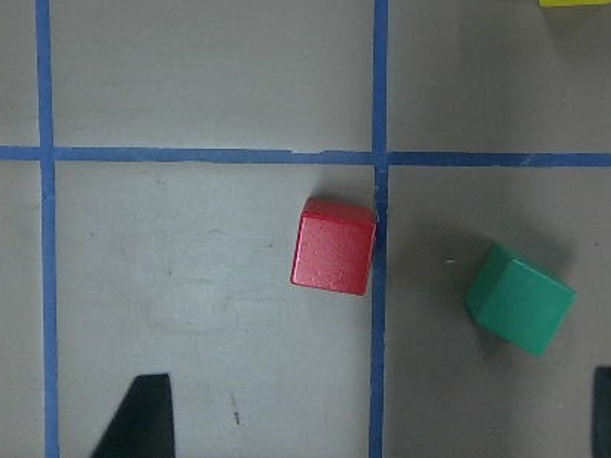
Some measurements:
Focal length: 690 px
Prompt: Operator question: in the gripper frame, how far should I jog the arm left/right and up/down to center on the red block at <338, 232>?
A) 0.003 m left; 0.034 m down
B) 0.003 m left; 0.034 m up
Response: A

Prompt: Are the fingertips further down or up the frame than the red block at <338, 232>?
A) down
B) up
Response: A

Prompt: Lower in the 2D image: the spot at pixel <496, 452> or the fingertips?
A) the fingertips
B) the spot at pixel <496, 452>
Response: B

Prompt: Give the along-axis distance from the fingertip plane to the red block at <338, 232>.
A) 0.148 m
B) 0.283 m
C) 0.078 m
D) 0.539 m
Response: B

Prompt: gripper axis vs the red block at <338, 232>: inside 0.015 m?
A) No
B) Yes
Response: A

